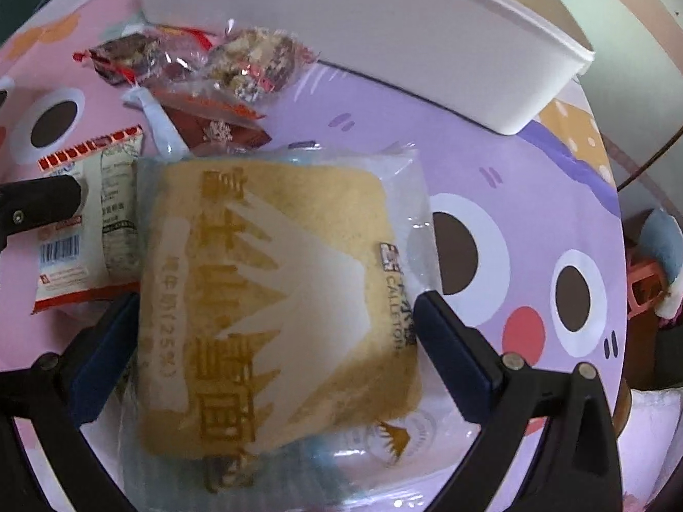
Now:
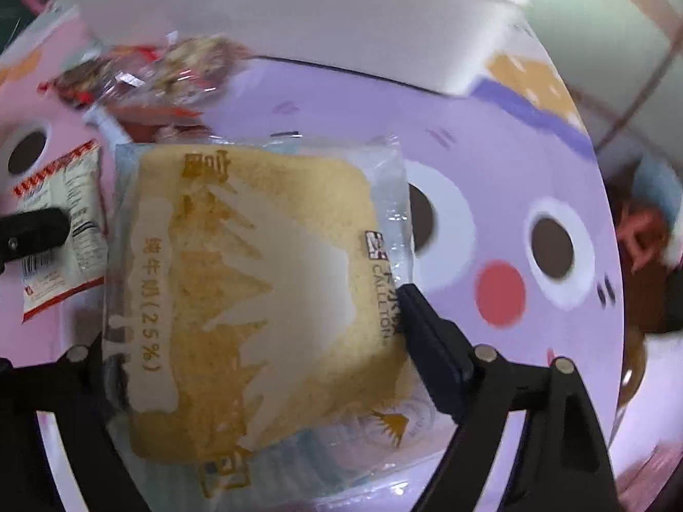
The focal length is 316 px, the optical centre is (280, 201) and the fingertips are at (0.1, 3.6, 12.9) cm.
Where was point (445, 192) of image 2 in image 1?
[488, 231]
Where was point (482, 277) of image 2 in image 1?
[509, 318]
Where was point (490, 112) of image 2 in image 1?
[535, 155]
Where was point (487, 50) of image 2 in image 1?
[544, 99]
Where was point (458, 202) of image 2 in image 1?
[498, 243]
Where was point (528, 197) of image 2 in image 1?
[559, 247]
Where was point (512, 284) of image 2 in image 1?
[534, 328]
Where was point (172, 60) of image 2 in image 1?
[232, 50]
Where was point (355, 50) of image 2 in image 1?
[415, 71]
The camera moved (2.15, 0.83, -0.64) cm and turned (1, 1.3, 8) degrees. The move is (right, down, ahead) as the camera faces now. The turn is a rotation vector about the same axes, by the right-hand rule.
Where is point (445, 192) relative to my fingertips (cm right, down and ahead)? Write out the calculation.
Match in image 1: (488, 231)
Lens distortion: too large to triangulate
Depth by eye ~ 14.7 cm
Right of the camera ~ 8.5 cm
Down from the camera ~ -0.5 cm
From the fingertips = (right, down, depth) - fingertips = (8.5, -0.5, 14.7) - (0.1, 3.6, 12.9) = (8.4, -4.1, 1.8) cm
Between the fingers? no
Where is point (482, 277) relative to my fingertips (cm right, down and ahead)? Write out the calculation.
Match in image 1: (509, 318)
Lens distortion: too large to triangulate
Depth by eye ~ 12.5 cm
Right of the camera ~ 9.6 cm
Down from the camera ~ 3.6 cm
From the fingertips = (right, down, depth) - fingertips = (9.6, 3.6, 12.5) - (0.1, 3.6, 12.9) = (9.5, 0.0, -0.4) cm
Between the fingers? no
